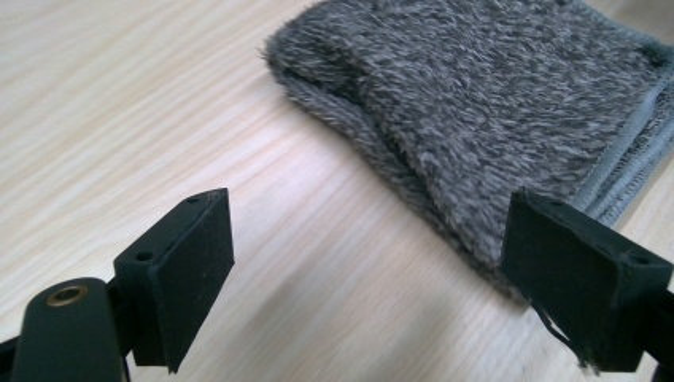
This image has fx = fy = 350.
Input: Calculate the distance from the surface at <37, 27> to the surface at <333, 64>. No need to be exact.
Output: 7 inches.
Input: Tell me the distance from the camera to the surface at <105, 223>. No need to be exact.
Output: 5 inches.
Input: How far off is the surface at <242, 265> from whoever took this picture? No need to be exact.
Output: 5 inches.
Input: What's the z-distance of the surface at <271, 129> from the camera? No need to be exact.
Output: 6 inches.
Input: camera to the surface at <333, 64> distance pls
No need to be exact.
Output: 6 inches.
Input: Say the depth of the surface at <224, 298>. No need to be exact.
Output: 5 inches.
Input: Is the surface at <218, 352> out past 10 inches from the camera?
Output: No.
